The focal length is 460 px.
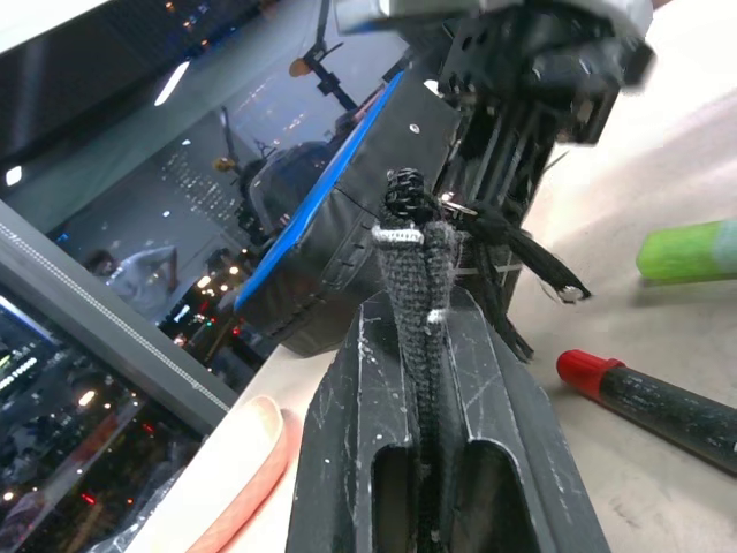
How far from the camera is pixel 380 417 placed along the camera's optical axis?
60mm

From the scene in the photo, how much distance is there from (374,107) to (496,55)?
0.42m

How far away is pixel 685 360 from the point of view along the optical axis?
0.18 meters

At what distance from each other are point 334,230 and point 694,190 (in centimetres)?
26.1

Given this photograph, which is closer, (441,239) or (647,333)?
(441,239)

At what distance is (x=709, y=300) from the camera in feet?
0.63

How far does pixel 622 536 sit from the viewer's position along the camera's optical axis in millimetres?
149

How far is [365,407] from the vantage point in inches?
2.41

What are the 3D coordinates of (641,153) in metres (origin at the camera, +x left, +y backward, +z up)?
(-0.191, -0.315, 0.089)

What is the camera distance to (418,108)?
537mm

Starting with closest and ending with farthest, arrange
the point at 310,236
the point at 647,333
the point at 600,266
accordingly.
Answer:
1. the point at 647,333
2. the point at 600,266
3. the point at 310,236

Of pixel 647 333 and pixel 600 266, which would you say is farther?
pixel 600 266

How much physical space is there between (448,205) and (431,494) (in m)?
0.11

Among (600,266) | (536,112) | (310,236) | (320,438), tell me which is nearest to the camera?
(320,438)

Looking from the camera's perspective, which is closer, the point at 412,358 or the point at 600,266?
the point at 412,358

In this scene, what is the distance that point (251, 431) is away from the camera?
0.42 metres

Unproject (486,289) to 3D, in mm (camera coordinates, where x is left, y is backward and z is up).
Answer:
(-44, -170, -3)

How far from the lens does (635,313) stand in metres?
0.22

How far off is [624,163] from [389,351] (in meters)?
0.33

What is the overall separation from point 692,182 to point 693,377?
0.14m

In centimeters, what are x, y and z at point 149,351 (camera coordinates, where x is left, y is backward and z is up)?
(39.2, -80.9, -12.7)

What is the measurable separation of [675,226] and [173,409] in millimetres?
860

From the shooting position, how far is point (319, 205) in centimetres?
40.8
